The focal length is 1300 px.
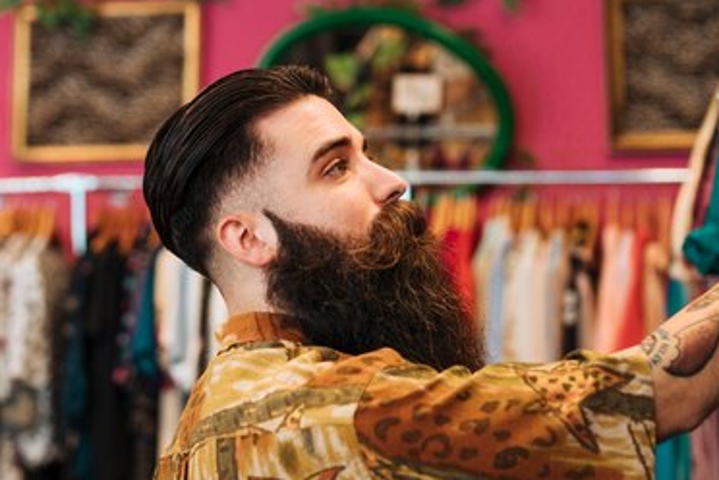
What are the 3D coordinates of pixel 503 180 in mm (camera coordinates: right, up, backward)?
(456, 187, -4138)

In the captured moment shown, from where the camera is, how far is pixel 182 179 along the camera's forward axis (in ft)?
5.64

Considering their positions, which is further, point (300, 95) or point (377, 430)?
point (300, 95)

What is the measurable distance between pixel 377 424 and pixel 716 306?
396 mm

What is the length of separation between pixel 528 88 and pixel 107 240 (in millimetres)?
1472

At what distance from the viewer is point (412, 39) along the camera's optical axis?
4305 mm

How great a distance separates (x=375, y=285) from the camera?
5.53ft

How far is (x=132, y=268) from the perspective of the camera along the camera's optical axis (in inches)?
160

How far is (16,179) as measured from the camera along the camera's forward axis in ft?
15.2

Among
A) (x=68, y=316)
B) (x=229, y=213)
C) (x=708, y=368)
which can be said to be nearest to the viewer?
(x=708, y=368)

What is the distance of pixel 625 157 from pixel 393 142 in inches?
29.7

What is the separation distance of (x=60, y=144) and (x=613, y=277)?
2057 millimetres

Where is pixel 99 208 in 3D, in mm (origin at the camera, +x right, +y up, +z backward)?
(-903, 111, -4500)

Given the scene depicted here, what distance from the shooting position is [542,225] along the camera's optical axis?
3978 mm

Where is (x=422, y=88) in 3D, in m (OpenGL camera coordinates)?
(0.20, 0.50, -4.25)

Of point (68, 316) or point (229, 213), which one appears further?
point (68, 316)

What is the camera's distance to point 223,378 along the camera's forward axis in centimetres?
162

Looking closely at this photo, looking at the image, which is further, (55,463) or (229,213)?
(55,463)

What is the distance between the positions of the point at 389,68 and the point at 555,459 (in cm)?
300

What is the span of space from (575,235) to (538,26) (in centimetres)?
82

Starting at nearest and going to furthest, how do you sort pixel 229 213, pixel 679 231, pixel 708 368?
pixel 708 368
pixel 229 213
pixel 679 231

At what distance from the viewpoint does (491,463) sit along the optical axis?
141 centimetres

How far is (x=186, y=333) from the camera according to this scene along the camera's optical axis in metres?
3.89
